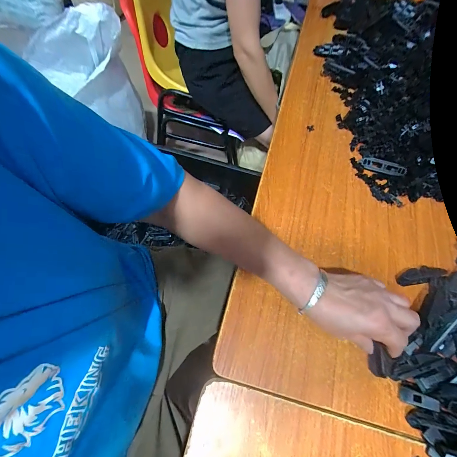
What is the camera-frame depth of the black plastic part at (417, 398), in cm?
30.5
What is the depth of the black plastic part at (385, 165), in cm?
45.9
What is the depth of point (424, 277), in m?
0.367
